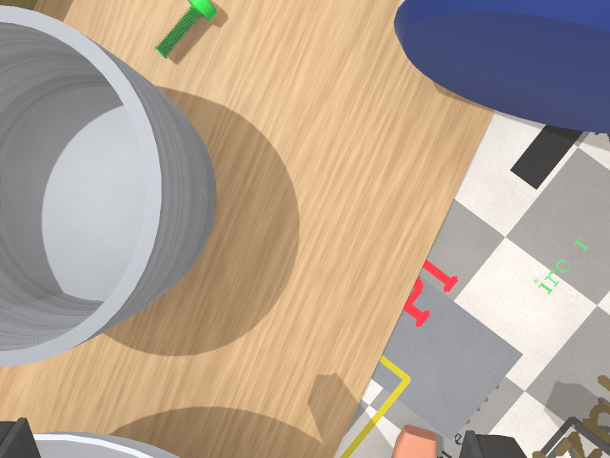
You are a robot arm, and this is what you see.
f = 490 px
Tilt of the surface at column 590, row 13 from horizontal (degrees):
45
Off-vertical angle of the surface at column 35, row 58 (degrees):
3
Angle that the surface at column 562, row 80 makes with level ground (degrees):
90
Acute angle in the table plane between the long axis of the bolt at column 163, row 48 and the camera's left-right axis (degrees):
47
